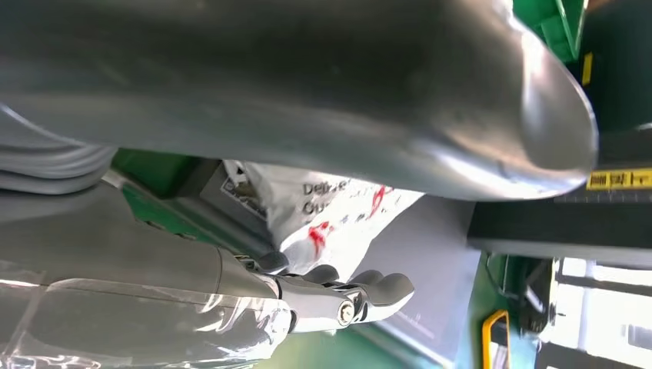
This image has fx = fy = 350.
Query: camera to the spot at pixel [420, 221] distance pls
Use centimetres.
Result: Looks like 37.5 centimetres.
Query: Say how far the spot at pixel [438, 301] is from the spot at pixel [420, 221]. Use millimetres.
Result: It's about 99 millimetres.
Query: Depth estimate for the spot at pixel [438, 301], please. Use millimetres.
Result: The spot at pixel [438, 301] sits about 393 millimetres away.
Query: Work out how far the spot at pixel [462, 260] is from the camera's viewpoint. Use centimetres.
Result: About 43.3 centimetres.
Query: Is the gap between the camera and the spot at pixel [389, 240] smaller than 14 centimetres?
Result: Nope
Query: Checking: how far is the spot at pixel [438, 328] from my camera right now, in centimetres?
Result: Somewhere near 39.2 centimetres.
